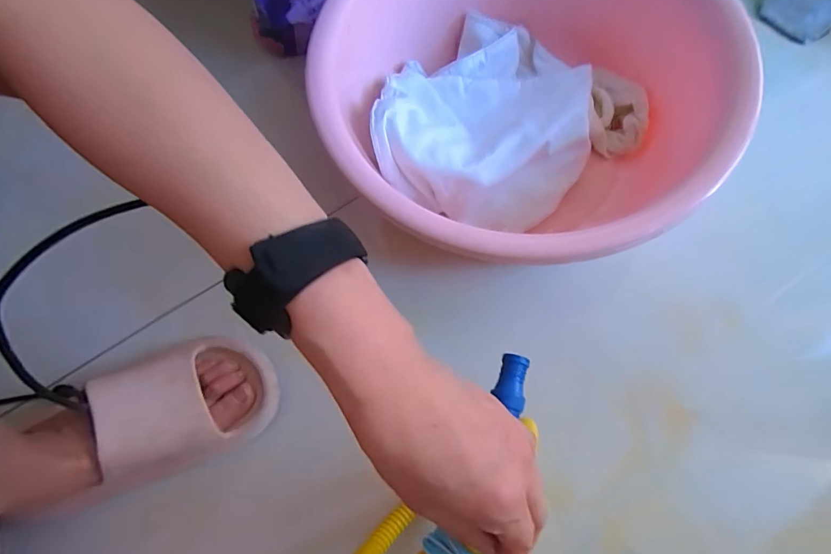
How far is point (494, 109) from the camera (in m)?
0.403
